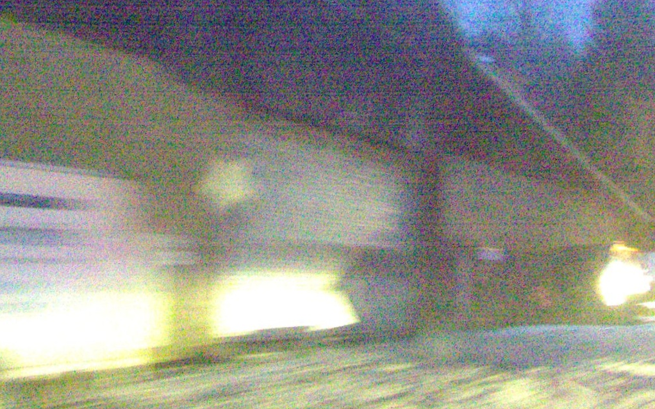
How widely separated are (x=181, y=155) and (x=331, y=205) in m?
4.23

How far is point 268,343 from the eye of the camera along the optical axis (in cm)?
1121

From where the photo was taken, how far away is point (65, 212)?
5.84 meters

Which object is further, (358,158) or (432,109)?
(432,109)

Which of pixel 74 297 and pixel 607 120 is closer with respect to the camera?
pixel 74 297

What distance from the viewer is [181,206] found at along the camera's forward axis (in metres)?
9.39

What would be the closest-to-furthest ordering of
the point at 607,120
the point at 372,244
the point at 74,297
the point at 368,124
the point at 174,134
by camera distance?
the point at 74,297, the point at 174,134, the point at 368,124, the point at 372,244, the point at 607,120

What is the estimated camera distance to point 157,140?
9126 millimetres

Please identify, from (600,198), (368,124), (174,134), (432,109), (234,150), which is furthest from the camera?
(600,198)

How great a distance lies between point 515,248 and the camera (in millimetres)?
17996

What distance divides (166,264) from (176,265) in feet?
0.64

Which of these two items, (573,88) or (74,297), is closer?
(74,297)

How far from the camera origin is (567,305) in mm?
17293

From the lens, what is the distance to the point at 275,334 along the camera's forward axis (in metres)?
11.5

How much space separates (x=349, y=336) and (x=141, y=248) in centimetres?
500

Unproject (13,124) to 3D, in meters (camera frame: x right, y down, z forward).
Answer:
(-3.84, -0.95, 7.50)

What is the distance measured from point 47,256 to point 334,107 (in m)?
7.49

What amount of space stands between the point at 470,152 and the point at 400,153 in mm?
2164

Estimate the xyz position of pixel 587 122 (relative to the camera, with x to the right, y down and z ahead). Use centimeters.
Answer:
(1251, -379, 3263)

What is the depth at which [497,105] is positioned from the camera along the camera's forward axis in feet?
56.7

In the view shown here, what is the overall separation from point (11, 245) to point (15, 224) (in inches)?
7.5

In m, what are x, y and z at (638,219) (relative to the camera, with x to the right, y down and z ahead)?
(11.65, 0.59, 25.34)

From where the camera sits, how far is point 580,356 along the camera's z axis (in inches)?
364
